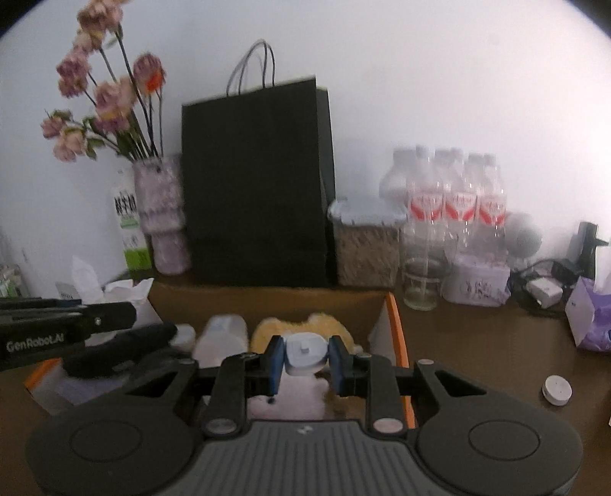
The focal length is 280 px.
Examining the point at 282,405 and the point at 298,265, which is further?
the point at 298,265

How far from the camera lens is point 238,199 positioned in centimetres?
43.9

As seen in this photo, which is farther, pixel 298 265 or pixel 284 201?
pixel 298 265

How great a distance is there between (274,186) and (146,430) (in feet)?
1.31

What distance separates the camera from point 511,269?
42.2cm

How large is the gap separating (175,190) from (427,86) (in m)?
0.50

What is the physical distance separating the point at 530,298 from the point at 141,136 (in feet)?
2.48

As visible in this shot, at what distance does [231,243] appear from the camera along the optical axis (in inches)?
18.66

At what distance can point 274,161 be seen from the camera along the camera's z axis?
39.7 cm

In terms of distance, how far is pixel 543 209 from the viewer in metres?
0.41

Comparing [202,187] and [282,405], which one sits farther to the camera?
[202,187]

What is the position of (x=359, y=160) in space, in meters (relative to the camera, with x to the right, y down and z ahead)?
(0.096, -0.206, 0.474)

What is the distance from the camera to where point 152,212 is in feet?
1.55

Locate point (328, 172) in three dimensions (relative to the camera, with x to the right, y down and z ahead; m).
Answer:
(0.035, -0.166, 0.438)

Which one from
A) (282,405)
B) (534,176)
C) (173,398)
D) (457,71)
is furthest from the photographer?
(534,176)

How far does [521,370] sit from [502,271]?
0.17 meters

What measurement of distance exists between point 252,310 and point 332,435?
28.4cm

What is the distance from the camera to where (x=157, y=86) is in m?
0.29

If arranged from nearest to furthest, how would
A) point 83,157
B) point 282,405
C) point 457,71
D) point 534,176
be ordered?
1. point 282,405
2. point 457,71
3. point 534,176
4. point 83,157

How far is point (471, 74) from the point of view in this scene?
34.3 cm

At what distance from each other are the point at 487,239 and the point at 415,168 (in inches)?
6.99

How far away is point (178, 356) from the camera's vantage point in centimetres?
26.6

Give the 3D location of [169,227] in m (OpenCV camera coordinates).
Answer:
(-0.262, -0.091, 0.496)
